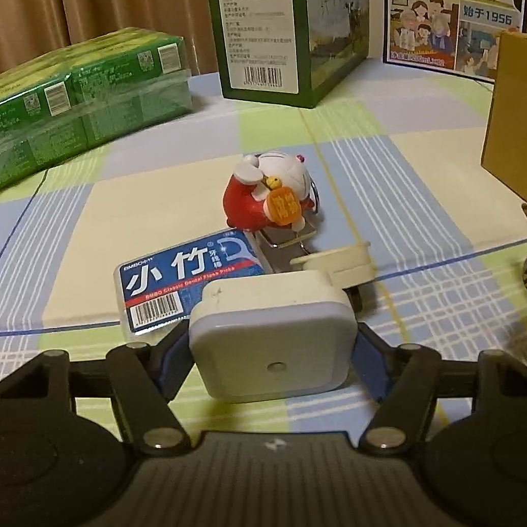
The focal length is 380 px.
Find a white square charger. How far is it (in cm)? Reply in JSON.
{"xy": [272, 341], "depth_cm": 13.1}
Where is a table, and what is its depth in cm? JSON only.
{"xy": [412, 168], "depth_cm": 31.7}
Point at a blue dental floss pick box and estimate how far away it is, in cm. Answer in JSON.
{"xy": [188, 280], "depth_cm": 19.5}
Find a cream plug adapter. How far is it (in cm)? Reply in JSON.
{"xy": [344, 264], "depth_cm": 18.5}
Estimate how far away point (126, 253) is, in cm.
25.8
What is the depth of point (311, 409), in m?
0.167
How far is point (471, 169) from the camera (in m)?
0.313
